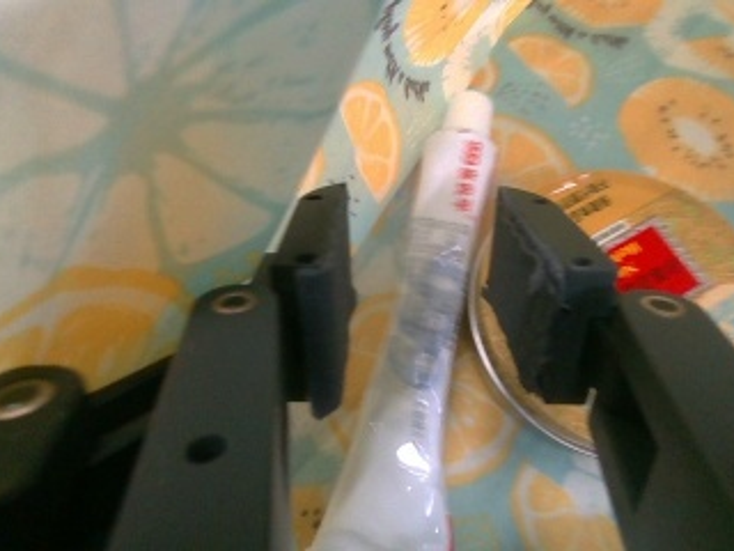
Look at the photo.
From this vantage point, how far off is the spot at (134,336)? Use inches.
Approximately 5.2 in.
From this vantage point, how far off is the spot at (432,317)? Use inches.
It's roughly 4.5 in from the lens.
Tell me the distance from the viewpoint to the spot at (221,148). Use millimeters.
Close to 157 mm.
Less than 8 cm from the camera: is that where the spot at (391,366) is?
No.
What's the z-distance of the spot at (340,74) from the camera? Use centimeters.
Estimated at 16.8 cm.
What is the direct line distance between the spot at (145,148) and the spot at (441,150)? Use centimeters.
Straight line: 9.2 cm.
